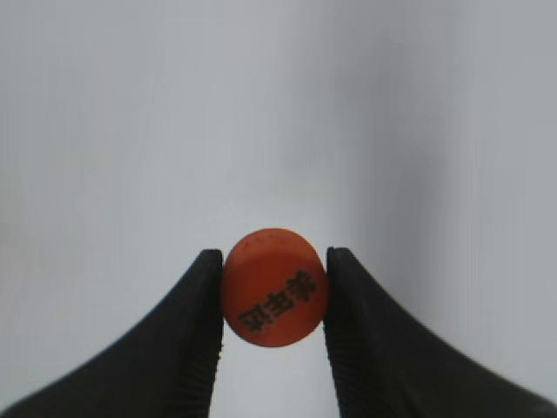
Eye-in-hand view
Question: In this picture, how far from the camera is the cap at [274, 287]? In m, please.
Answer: ~0.106 meters

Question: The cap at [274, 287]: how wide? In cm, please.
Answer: ~2.7 centimeters

